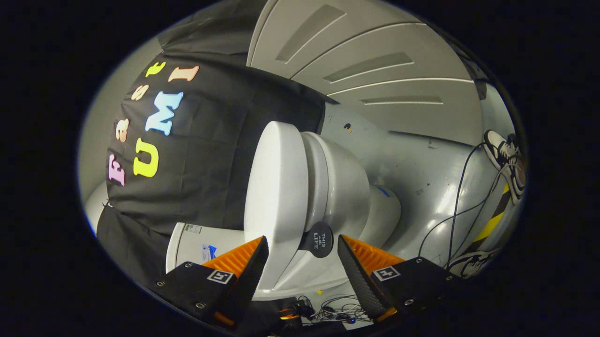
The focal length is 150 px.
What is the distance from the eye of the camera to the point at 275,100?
40.94 inches

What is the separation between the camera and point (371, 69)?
187 millimetres

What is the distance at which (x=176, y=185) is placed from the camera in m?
0.828

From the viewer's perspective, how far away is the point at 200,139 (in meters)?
0.868

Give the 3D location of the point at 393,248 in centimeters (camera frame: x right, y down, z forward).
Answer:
(36.3, 36.1, 44.9)

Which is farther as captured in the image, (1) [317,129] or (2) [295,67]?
(1) [317,129]

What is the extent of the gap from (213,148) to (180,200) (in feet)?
1.809

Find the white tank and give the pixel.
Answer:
(192, 243)

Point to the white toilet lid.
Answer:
[274,187]

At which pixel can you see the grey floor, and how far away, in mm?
[422,173], 464 mm

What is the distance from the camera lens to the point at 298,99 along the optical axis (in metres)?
1.122

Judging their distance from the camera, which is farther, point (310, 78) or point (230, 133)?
point (230, 133)

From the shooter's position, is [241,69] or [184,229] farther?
[241,69]

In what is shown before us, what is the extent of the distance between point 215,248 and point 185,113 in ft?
3.452

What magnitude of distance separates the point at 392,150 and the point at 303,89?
0.900 metres

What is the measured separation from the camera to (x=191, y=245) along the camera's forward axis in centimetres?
33.8

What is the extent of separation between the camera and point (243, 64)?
789 millimetres

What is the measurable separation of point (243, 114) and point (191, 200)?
2.789 ft

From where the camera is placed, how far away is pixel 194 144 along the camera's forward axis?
85.3 cm

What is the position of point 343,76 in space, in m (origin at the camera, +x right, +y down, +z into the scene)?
(0.086, -0.237, 0.261)
